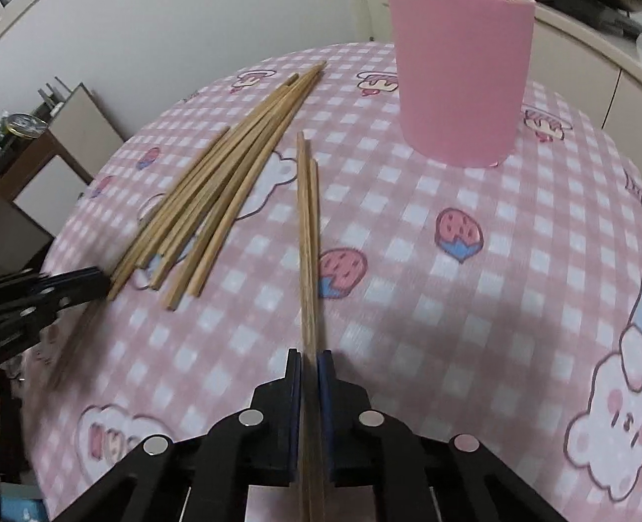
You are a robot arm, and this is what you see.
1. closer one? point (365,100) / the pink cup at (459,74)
the pink cup at (459,74)
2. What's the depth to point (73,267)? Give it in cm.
20.4cm
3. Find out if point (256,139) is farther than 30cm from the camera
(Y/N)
N
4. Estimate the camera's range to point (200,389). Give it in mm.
130mm
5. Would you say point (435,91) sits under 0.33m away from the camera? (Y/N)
Y
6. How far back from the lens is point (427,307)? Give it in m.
0.130m
